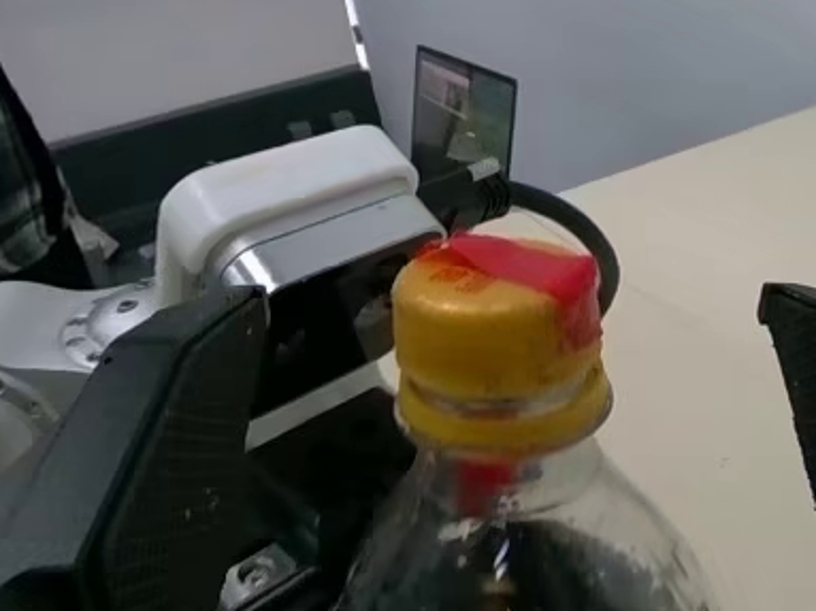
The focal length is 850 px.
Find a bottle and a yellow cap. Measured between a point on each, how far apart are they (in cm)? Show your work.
Bottle: pixel (480, 578), depth ≈ 11.1 cm
Yellow cap: pixel (495, 316), depth ≈ 9.3 cm
Offset across the image ≈ 3.6 cm
Depth offset = 11.1 − 9.3 = 1.8 cm
Total distance = √(offset across the image² + depth offset²) = √(3.6² + 1.8²) = 4.0 cm
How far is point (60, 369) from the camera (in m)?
0.216
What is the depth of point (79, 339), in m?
0.226
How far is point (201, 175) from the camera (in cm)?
14.6
